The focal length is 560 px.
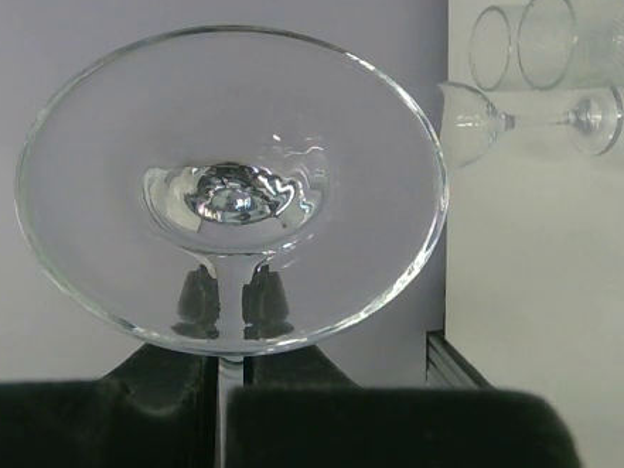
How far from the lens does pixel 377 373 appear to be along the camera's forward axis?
0.979m

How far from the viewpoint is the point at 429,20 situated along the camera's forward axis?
824mm

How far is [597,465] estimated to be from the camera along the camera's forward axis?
1.849ft

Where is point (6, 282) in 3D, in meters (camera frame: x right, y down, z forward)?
(-0.454, 0.072, 0.792)

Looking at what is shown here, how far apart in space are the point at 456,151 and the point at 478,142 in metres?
0.020

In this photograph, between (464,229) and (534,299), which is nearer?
(534,299)

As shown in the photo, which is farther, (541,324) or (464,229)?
(464,229)

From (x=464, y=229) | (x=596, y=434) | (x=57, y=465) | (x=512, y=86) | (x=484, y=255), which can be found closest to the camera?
(x=57, y=465)

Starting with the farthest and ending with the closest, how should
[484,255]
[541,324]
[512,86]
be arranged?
[484,255] > [541,324] > [512,86]

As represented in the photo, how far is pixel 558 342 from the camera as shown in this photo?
1.985 ft

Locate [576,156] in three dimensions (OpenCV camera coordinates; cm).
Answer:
(24.9, -7.4, 54.1)

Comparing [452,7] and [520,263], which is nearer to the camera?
[520,263]

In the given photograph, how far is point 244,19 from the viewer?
0.776m

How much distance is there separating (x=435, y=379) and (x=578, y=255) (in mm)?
454

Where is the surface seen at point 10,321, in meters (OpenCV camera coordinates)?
(-0.455, 0.133, 0.809)

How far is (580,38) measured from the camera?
353 mm

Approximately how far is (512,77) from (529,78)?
23 millimetres

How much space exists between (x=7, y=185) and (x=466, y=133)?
0.635 meters

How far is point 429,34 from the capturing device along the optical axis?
829mm

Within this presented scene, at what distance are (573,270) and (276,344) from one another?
1.770 feet

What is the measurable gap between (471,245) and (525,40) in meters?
0.407

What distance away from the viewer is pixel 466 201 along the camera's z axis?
0.782 metres

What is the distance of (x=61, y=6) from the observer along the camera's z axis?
2.322 ft
